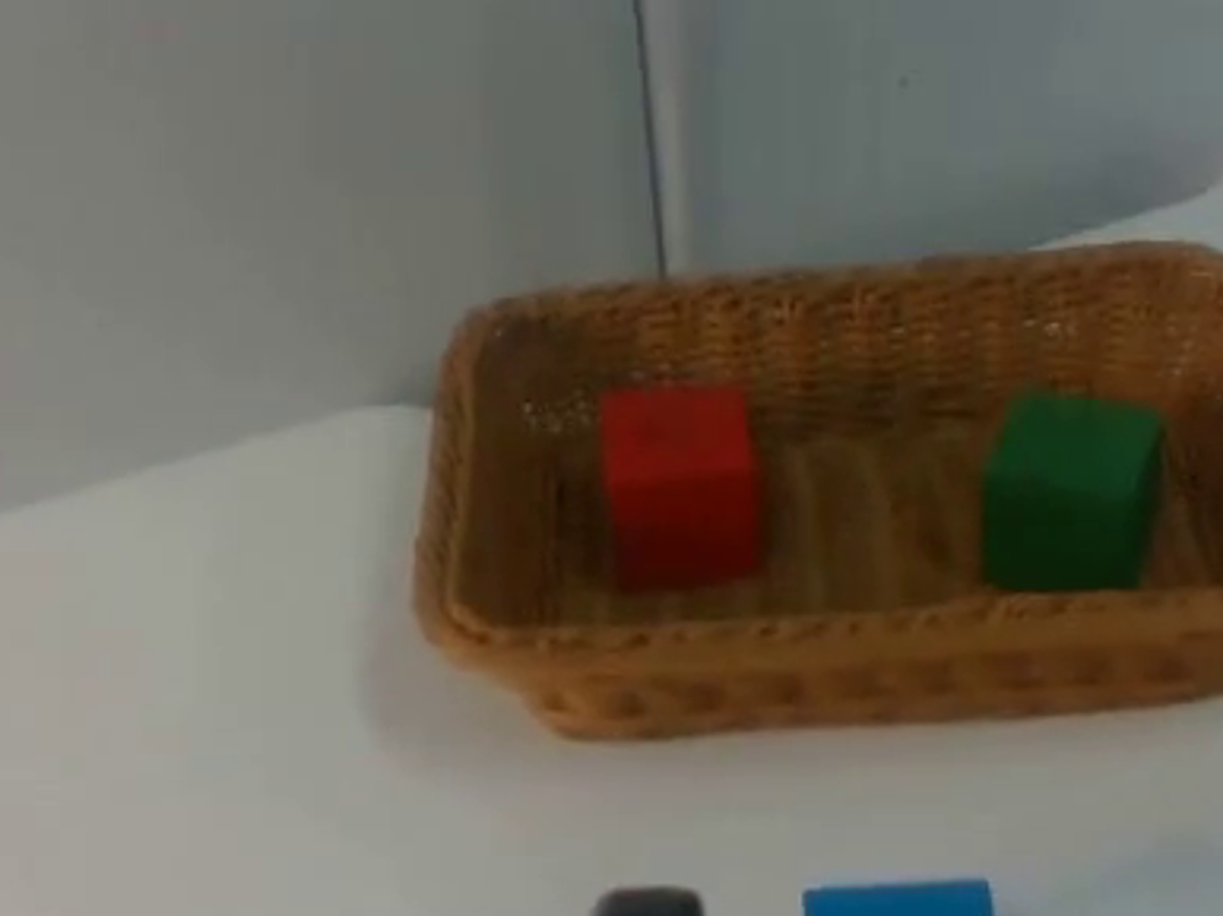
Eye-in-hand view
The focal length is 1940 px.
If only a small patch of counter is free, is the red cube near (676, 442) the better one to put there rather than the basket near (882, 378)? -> yes
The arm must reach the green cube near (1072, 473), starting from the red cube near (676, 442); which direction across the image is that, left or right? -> right
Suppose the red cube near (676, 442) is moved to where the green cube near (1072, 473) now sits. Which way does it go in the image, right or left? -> right
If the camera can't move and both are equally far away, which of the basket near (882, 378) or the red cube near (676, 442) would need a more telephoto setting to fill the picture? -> the red cube
